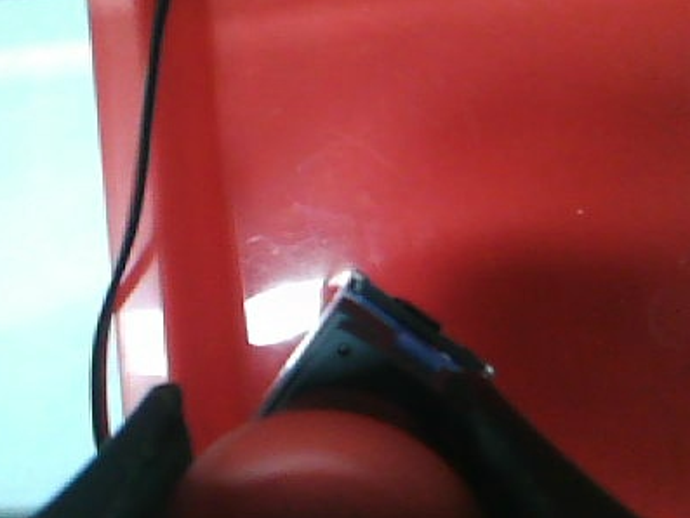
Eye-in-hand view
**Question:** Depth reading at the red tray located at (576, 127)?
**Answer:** 22.3 cm

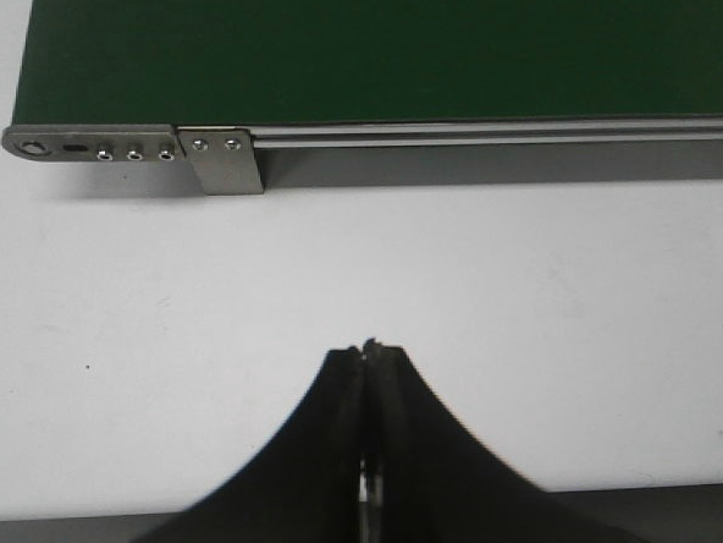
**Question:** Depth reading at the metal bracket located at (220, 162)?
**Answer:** 30.8 cm

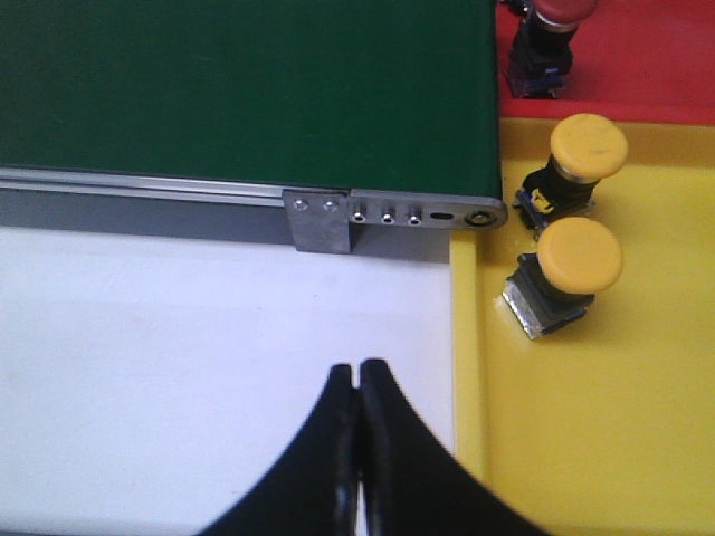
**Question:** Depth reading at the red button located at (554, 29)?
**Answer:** 32.3 cm

